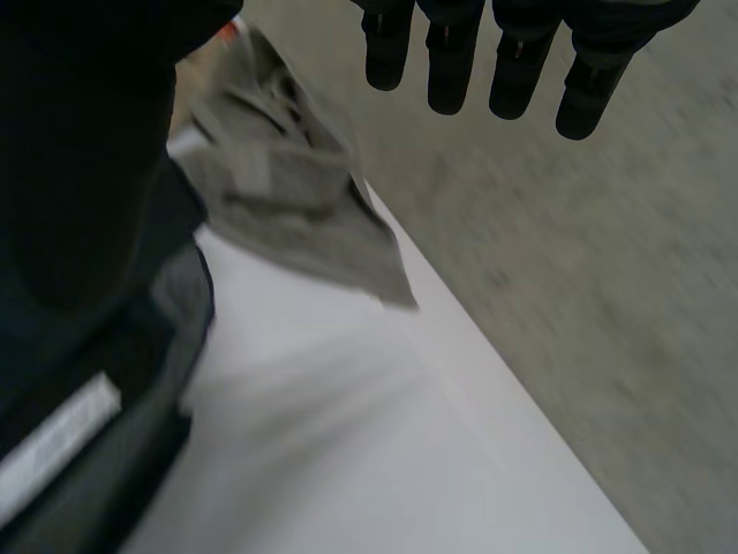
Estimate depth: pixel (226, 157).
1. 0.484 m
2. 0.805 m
1. 0.484 m

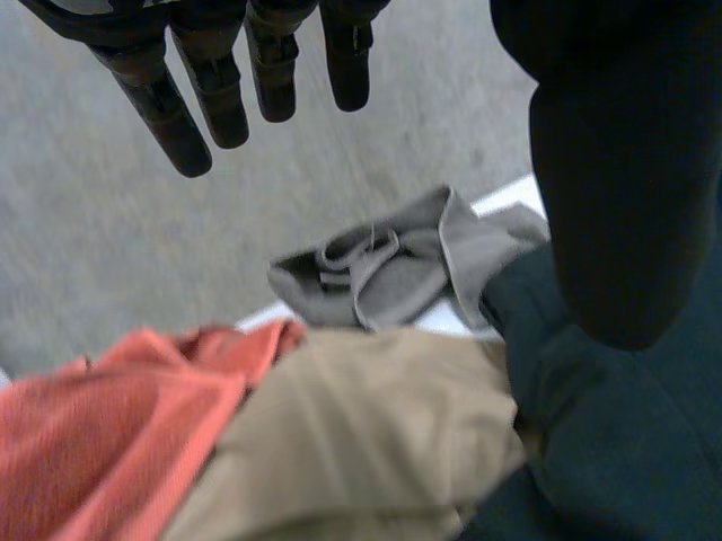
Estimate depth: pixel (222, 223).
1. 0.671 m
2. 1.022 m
1. 0.671 m

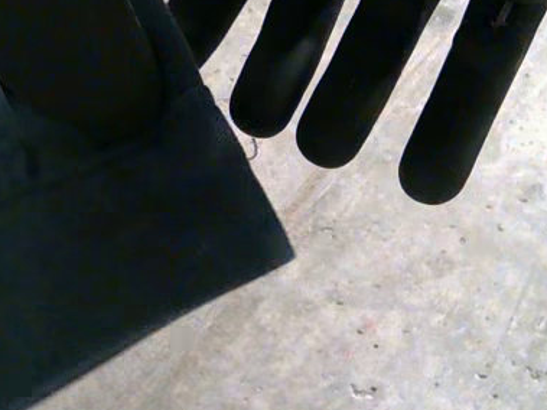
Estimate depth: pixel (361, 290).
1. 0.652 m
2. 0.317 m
1. 0.652 m

